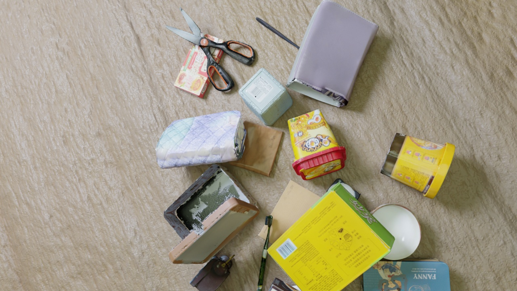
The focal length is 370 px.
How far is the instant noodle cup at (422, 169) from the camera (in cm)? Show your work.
Edges: (388, 150), (446, 174)
True size ≈ 13.0 cm
Size in pixels = √((446 − 388)² + (174 − 150)²) = 63 px
Depth = focal length × true size ÷ size in pixels = 370 × 13.0 ÷ 63 = 76.3 cm
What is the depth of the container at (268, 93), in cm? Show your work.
Edges: (248, 79), (283, 114)
True size ≈ 11.1 cm
Size in pixels = √((283 − 248)² + (114 − 79)²) = 49 px
Depth = focal length × true size ÷ size in pixels = 370 × 11.1 ÷ 49 = 83.8 cm
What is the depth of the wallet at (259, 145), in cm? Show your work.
Edges: (263, 125), (249, 170)
True size ≈ 11.2 cm
Size in pixels = √((263 − 249)² + (170 − 125)²) = 47 px
Depth = focal length × true size ÷ size in pixels = 370 × 11.2 ÷ 47 = 88.2 cm
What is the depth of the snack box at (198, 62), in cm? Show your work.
Edges: (213, 35), (187, 92)
True size ≈ 15.5 cm
Size in pixels = √((213 − 187)² + (92 − 35)²) = 63 px
Depth = focal length × true size ÷ size in pixels = 370 × 15.5 ÷ 63 = 91.0 cm
